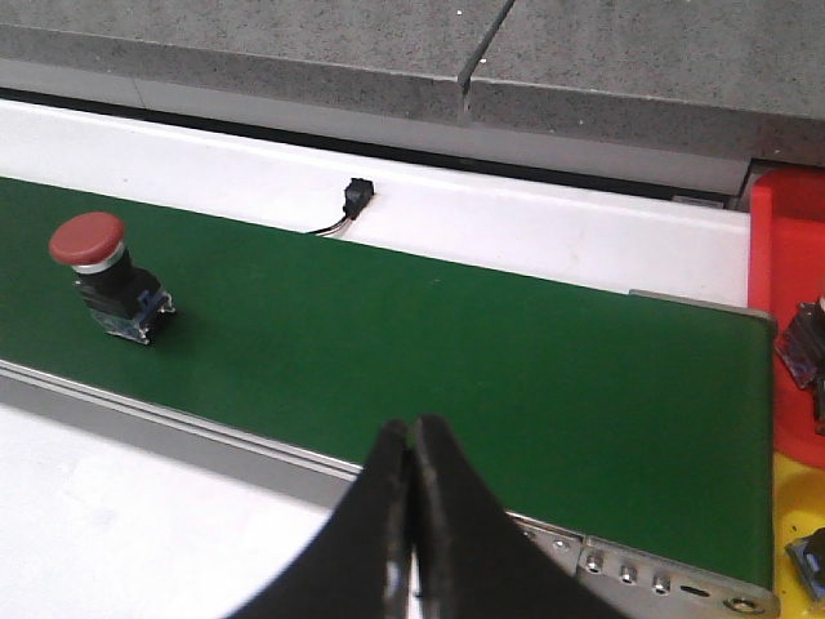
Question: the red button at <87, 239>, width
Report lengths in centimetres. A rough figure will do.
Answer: 4 centimetres.

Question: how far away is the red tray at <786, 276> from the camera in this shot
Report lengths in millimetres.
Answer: 455 millimetres.

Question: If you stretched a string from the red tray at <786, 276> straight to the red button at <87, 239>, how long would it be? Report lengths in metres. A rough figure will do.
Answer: 0.45 metres.

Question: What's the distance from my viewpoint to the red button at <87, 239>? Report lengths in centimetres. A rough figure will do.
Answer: 34 centimetres.

